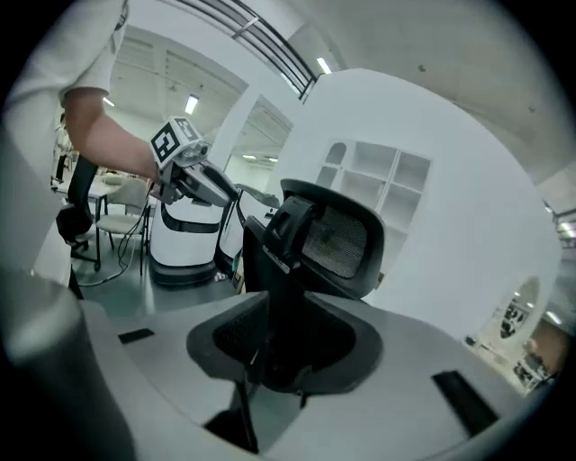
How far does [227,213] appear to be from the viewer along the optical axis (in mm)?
1521

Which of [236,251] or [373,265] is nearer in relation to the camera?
[373,265]

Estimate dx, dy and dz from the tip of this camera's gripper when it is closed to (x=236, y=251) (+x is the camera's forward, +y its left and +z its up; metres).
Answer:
(1.387, 0.594, -0.242)

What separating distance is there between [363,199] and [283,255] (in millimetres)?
1141

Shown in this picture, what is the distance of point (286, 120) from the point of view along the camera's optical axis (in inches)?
78.80

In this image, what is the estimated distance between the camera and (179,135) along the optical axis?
0.158 metres

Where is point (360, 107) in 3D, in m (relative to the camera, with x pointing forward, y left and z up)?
(1.259, -0.893, 1.473)

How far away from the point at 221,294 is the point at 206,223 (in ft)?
2.534

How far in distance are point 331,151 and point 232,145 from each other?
50.86 inches

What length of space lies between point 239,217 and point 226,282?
2.623ft

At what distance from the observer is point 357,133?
4.150 feet

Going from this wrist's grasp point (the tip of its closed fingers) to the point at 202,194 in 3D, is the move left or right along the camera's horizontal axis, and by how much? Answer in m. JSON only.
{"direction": "left", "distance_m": 0.137}

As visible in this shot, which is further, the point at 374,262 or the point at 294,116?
the point at 294,116

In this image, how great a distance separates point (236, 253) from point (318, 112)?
234.7 centimetres

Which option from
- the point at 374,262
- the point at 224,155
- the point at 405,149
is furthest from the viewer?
the point at 224,155

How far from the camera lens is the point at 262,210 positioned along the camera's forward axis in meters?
1.558

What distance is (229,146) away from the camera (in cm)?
160.4

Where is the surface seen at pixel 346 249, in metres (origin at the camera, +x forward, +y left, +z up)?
(0.255, -0.113, -0.047)

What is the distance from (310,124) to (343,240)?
7.256ft

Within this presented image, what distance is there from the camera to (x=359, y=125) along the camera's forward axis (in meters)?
1.258

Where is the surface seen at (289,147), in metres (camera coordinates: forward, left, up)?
(2.026, -0.012, 1.273)

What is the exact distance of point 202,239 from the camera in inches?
43.26

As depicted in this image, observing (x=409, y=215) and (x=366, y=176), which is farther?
(x=366, y=176)

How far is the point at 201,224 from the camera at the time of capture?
3.446ft

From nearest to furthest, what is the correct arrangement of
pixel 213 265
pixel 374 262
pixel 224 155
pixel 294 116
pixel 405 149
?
pixel 374 262 → pixel 405 149 → pixel 213 265 → pixel 224 155 → pixel 294 116

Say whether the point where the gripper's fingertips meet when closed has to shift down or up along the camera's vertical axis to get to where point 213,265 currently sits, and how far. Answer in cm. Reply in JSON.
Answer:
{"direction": "down", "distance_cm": 36.3}

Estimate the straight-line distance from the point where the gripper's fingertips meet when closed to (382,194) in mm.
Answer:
1180
